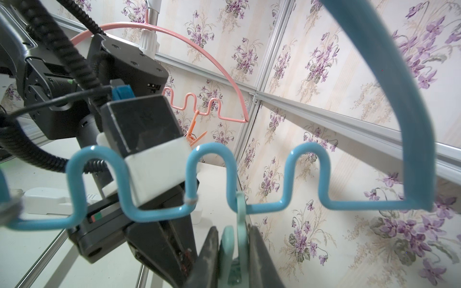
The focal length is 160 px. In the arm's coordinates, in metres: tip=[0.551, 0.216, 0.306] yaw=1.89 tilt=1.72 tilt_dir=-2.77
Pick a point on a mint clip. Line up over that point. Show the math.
Mint clip: at (240, 219)
Where the gripper would land: (233, 235)
Error right in the picture ≈ -0.003 m
Error up in the picture ≈ -0.010 m, after correcting for the viewing angle (in raw pixels, the point is above the landing spot)
Picture right, in the arm's axes = (cos(yaw), sin(yaw)) = (cos(1.89), sin(1.89)) = (-0.314, 0.949)
Picture up, in the arm's axes = (-sin(yaw), cos(yaw)) = (-0.949, -0.314)
Move = error right * picture right + error up * picture up = -0.003 * (-0.314, 0.949) + (-0.010) * (-0.949, -0.314) = (0.010, 0.000) m
Target = tip + move = (0.551, 0.216) + (0.010, 0.000) = (0.561, 0.216) m
Length of the move = sqrt(0.010^2 + 0.000^2) = 0.010 m
Lined up already (within 0.02 m)? 0.010 < 0.02, so yes
